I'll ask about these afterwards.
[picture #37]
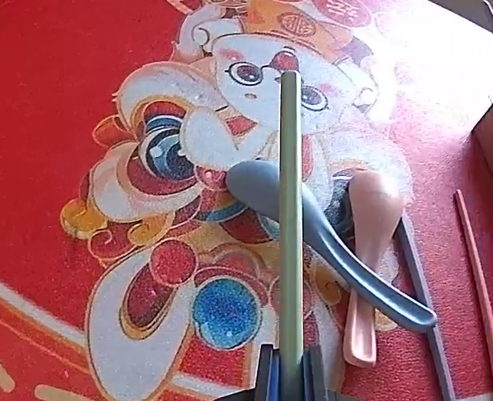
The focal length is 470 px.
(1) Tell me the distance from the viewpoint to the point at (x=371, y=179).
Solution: approx. 29.1 cm
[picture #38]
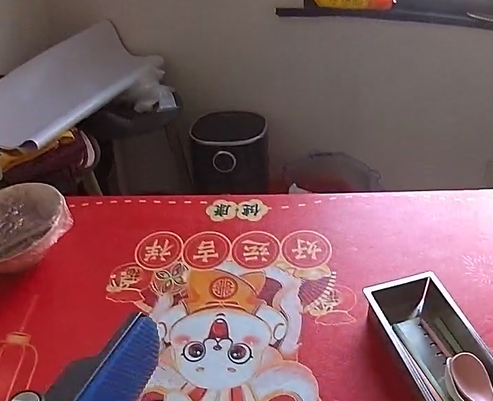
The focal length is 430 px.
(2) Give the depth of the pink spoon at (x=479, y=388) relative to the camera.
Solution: approx. 36.0 cm
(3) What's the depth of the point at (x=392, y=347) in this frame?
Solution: approx. 42.5 cm
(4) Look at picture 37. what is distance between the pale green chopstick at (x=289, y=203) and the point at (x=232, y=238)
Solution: approx. 13.0 cm
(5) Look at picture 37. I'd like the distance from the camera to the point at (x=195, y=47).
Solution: approx. 35.4 cm
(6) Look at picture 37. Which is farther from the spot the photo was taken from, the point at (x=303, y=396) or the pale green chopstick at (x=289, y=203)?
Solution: the pale green chopstick at (x=289, y=203)
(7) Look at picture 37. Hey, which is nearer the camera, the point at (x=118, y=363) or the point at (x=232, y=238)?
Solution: the point at (x=118, y=363)
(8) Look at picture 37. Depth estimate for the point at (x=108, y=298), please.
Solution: approx. 21.8 cm
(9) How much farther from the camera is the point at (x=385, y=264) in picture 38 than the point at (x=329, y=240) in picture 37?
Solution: 30.9 cm
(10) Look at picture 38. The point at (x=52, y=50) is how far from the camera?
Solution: approx. 106.3 cm
